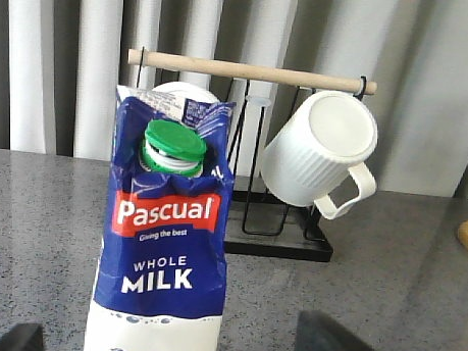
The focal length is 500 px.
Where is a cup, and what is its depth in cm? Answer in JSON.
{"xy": [325, 143], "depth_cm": 43.7}
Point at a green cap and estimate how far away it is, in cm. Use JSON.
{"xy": [168, 137], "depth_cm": 22.8}
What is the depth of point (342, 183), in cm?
49.1
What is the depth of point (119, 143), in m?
0.229
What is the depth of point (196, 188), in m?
0.227
